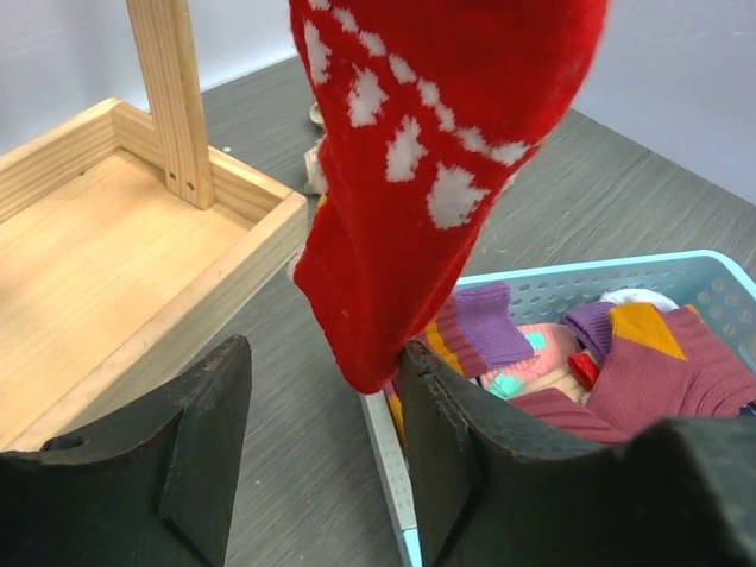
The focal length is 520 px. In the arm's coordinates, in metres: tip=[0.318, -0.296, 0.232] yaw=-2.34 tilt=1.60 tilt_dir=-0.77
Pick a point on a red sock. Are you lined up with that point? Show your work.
Red sock: at (446, 77)
Spot straight below the gripper: (323, 349)
Offset right in the picture ≈ 0.014 m
Offset up in the picture ≈ -0.012 m (measured in the arm's xy plane; from this camera angle, the point appears above the landing spot)
Picture right, in the arm's axes = (cos(yaw), sin(yaw)) = (cos(-2.34), sin(-2.34)) = (-0.696, -0.718)
Picture up, in the arm's axes = (-sin(yaw), cos(yaw)) = (0.718, -0.696)
Move = offset right · picture right + offset up · picture up = 0.014 · (-0.696, -0.718) + (-0.012) · (0.718, -0.696) = (-0.018, -0.002) m
Target = tip + move = (0.318, -0.296) + (-0.018, -0.002) = (0.300, -0.298) m
Length of the move = √((-0.018)² + (-0.002)²) = 0.018 m
Lined up (within 0.02 m)? 0.018 < 0.02, so yes
